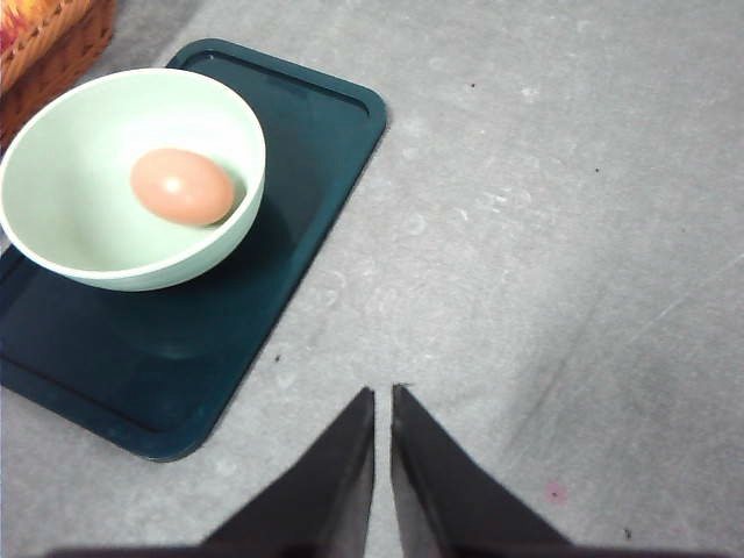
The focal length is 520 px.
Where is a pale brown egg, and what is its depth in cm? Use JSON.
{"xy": [179, 185], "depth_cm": 29.2}
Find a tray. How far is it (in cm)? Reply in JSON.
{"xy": [143, 369], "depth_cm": 28.4}
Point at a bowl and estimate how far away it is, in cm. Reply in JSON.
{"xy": [73, 215], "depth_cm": 30.0}
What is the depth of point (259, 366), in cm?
28.8
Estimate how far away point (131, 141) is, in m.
0.321
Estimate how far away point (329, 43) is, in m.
0.400
